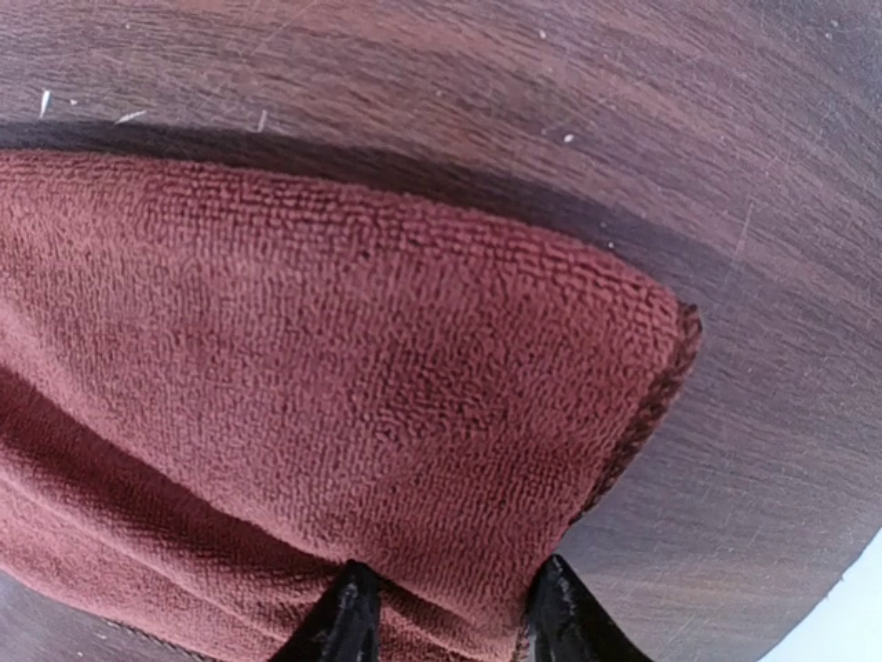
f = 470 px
The horizontal offset in the image from the tool tip to the rust-brown terry towel at (273, 378) is 3cm left.
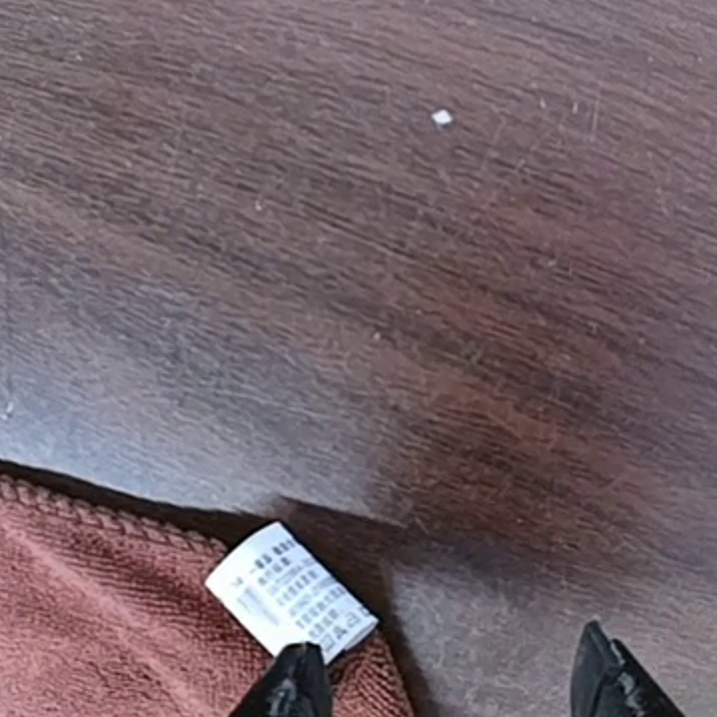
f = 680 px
The horizontal offset in the image from the tool tip to the white tag at (268, 582) is 3cm left.
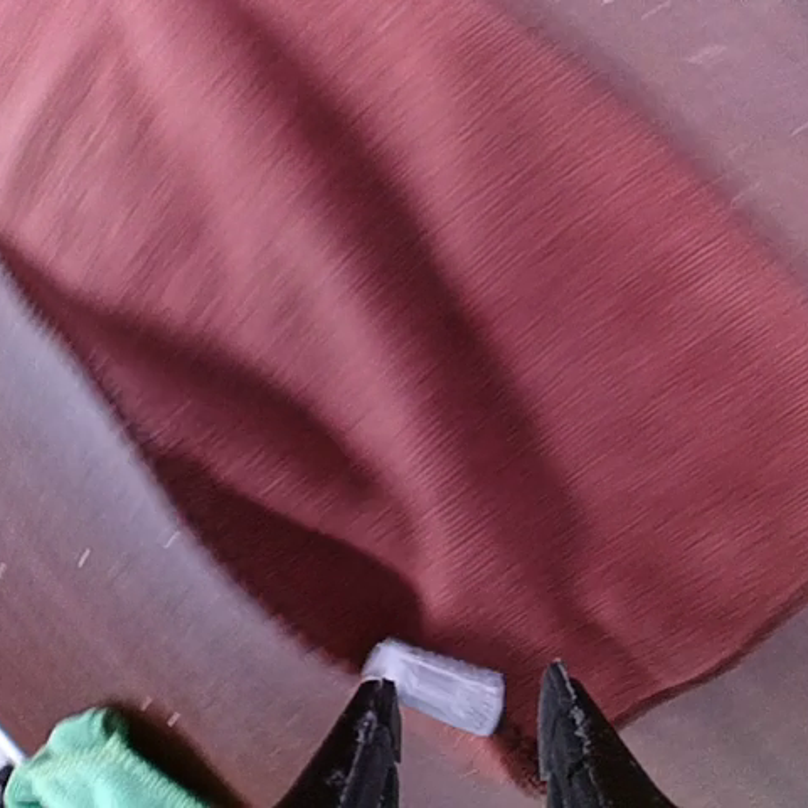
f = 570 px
The horizontal offset in the image from the tool tip to the green towel at (88, 766) is 13cm left.
